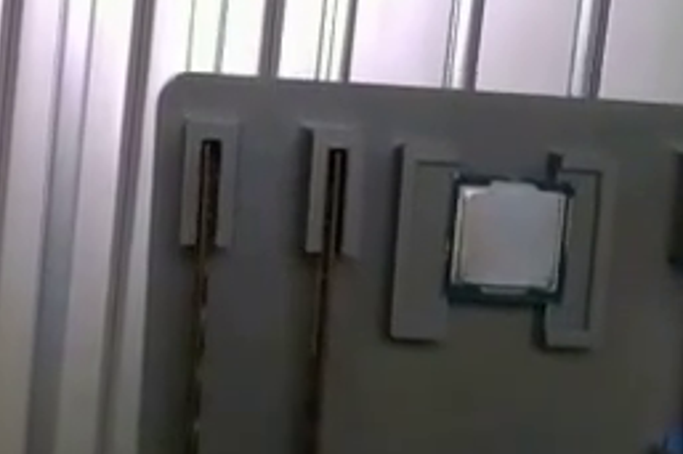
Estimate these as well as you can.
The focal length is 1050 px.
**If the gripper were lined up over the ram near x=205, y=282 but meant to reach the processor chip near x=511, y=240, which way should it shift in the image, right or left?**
right

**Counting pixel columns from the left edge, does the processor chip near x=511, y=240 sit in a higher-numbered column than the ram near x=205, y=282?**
yes

